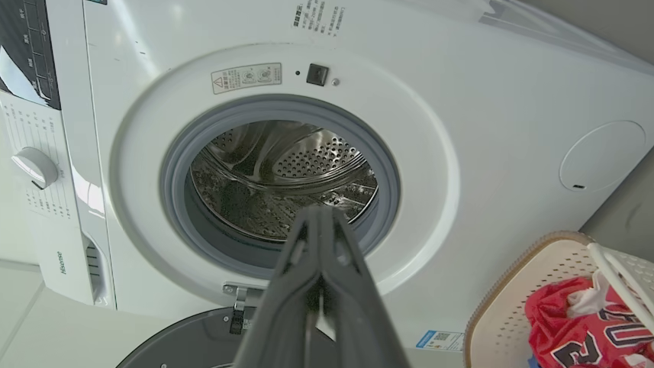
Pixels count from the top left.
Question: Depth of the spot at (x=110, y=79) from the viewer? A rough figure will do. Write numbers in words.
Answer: four hundred seven millimetres

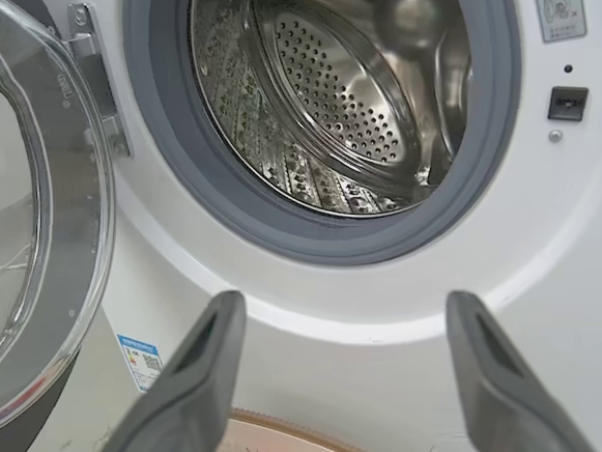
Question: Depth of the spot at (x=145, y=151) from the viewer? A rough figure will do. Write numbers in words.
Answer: five hundred thirty-five millimetres

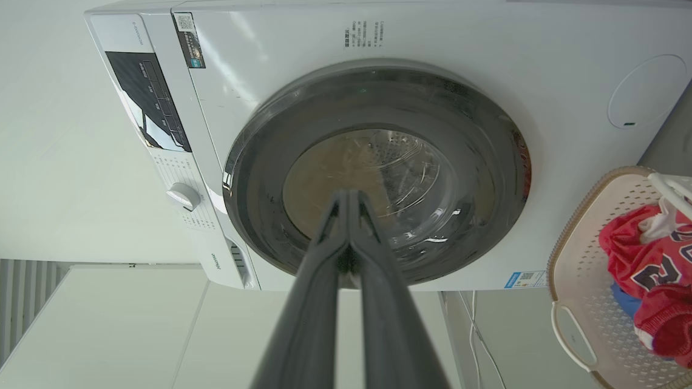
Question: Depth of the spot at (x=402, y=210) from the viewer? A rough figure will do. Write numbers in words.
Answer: five hundred ninety-eight millimetres

